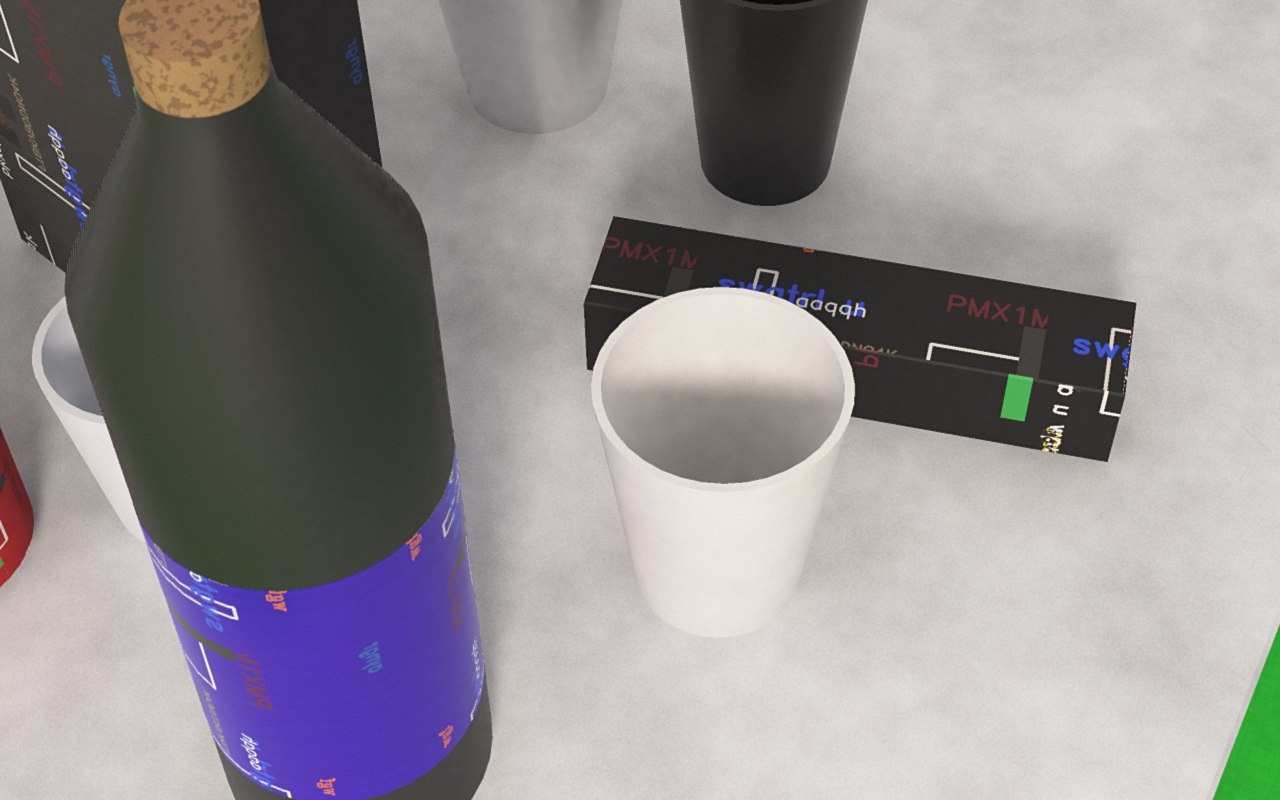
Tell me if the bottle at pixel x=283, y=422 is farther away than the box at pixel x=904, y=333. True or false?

false

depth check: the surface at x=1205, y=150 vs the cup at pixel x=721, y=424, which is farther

surface at x=1205, y=150

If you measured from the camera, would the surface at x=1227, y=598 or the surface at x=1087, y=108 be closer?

surface at x=1227, y=598

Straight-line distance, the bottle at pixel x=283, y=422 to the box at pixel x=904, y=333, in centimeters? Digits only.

31.3

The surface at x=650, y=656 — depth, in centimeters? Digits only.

71.2

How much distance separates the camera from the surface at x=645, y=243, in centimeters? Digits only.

77.7

